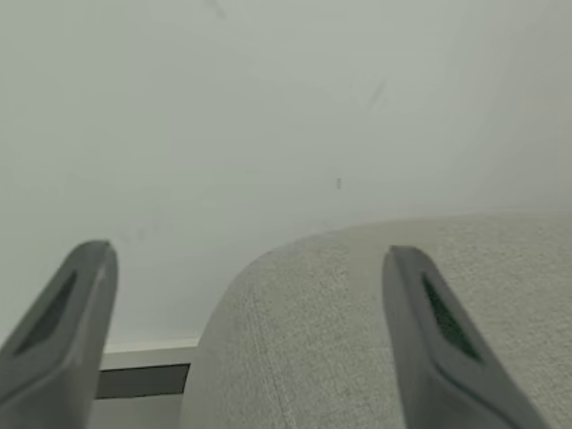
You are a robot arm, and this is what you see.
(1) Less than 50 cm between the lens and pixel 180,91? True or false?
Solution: false
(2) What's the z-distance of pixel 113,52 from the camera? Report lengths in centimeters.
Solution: Somewhere near 58 cm.
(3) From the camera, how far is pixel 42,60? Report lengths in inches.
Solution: Roughly 23 in from the viewpoint.
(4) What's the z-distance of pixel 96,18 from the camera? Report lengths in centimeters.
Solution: The camera is 57 cm from pixel 96,18.
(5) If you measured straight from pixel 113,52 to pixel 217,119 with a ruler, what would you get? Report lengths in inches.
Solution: The distance is about 4 in.
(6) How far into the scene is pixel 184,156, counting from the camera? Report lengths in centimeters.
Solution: 64 cm or so.
